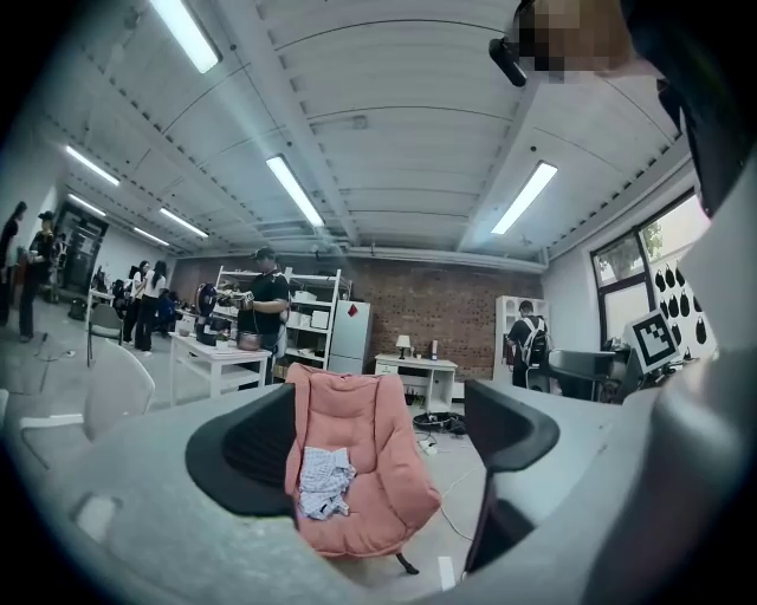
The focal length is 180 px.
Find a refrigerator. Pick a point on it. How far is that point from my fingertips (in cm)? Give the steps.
Where the fingertips would meet: pixel (395, 377), depth ≈ 11.0 cm
Refrigerator: pixel (353, 331), depth ≈ 265.0 cm
Ahead = object depth − fingertip depth = 265.0 − 11.0 = 254.0 cm
Right of the fingertips ≈ -45.8 cm
Down from the fingertips ≈ 48.6 cm
Distance = √(ahead² + right² + down²) = √(254.0² + (-45.8)² + 48.6²) = 262.6 cm
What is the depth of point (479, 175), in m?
1.702
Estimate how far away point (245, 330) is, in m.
1.482
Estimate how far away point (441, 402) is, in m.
2.506
